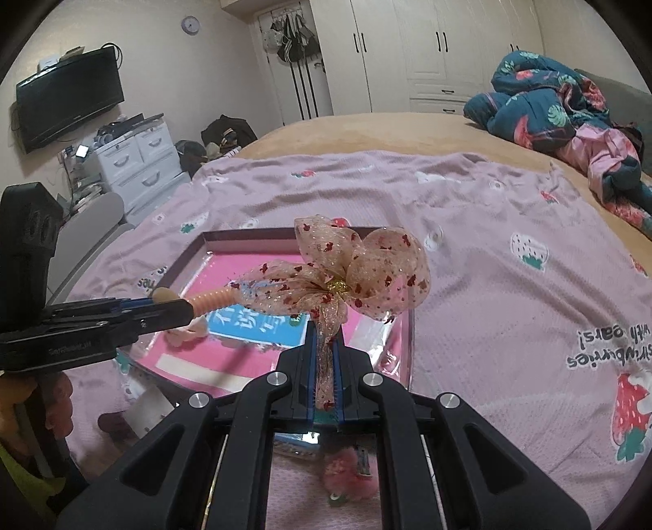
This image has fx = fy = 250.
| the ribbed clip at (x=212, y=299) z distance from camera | 165 mm. |
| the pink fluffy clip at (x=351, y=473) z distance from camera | 115 mm. |
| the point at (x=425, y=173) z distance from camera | 456 mm. |
